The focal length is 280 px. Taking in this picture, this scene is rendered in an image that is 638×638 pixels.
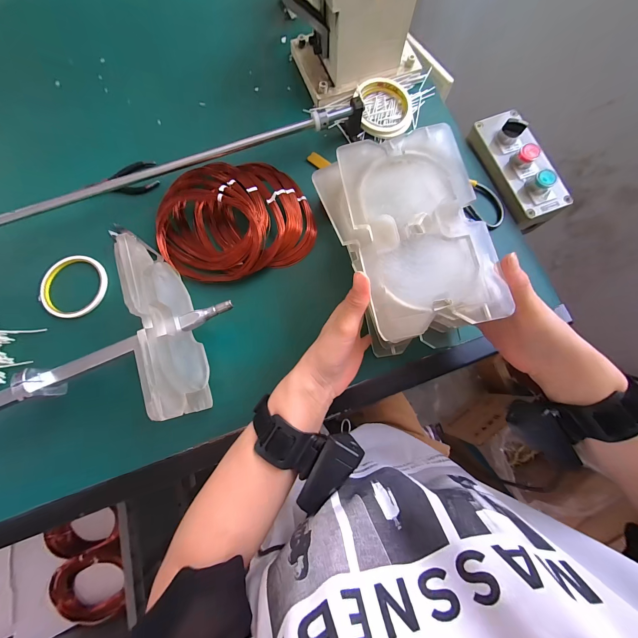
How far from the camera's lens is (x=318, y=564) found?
0.182m

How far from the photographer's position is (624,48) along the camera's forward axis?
647 mm

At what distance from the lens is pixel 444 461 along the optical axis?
0.983 ft

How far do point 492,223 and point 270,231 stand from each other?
0.322 m

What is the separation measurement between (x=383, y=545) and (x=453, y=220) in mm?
265

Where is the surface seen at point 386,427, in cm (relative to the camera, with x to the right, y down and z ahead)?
(9.5, 15.3, 39.2)

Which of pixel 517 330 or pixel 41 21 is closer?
pixel 517 330

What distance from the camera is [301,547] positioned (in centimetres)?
19.8

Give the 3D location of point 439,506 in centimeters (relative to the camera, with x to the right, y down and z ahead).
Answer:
(9.1, 14.1, 20.9)

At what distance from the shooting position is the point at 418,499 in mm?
221

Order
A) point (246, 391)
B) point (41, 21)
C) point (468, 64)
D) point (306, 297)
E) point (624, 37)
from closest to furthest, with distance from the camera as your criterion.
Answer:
point (246, 391) < point (306, 297) < point (41, 21) < point (624, 37) < point (468, 64)

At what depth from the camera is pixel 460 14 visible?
0.984 m

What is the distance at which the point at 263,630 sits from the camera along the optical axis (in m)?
0.178

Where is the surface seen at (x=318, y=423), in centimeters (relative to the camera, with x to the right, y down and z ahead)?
(0.0, 9.8, 26.0)

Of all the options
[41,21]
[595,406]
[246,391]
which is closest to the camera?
[595,406]

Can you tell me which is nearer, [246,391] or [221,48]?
[246,391]

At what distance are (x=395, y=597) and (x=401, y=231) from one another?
0.265m

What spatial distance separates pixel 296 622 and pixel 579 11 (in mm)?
1323

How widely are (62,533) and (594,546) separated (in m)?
0.907

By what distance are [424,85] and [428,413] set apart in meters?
1.074

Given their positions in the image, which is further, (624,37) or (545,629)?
(624,37)

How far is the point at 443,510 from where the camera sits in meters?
0.205

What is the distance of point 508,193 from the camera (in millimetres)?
408
